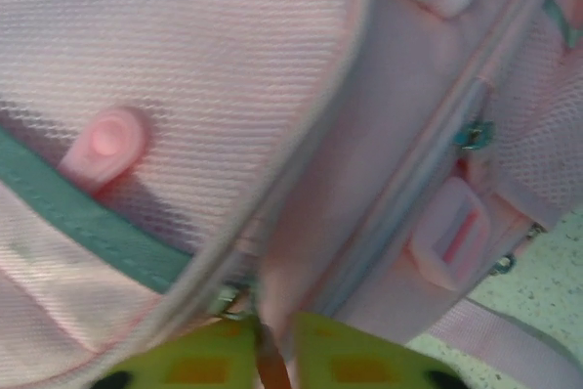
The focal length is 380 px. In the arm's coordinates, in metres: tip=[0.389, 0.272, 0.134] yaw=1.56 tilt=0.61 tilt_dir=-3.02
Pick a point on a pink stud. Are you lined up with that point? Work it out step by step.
Pink stud: at (105, 141)
Going straight down, the gripper lands at: (277, 330)
Offset right in the image ≈ -0.034 m
Offset up in the image ≈ 0.043 m
Image right, in the arm's axes = (cos(yaw), sin(yaw)) = (cos(1.56), sin(1.56)) = (0.011, 1.000)
Image up, in the arm's axes = (-sin(yaw), cos(yaw)) = (-1.000, 0.011)
Move = offset right × image right + offset up × image up = -0.034 × (0.011, 1.000) + 0.043 × (-1.000, 0.011) = (-0.043, -0.034) m
Goal = tip + move = (0.389, 0.272) + (-0.043, -0.034) = (0.346, 0.238) m
Distance to move = √((-0.043)² + (-0.034)²) = 0.055 m
Lined up (within 0.02 m)? 0.055 ≥ 0.02, so no
